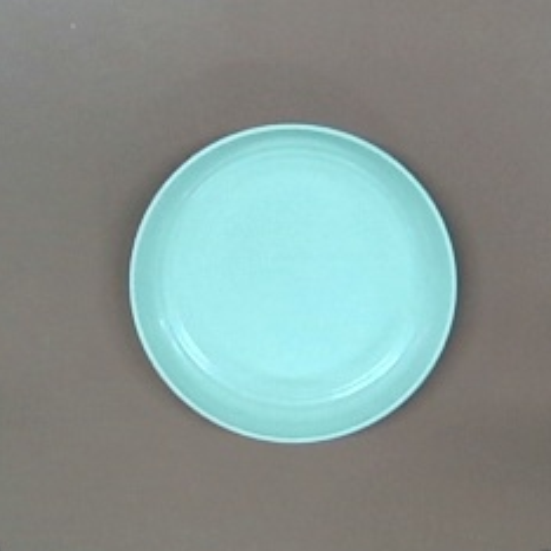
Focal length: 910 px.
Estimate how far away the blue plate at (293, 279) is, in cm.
55.4
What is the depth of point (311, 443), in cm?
59.5
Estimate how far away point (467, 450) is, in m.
0.595
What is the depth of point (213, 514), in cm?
60.6
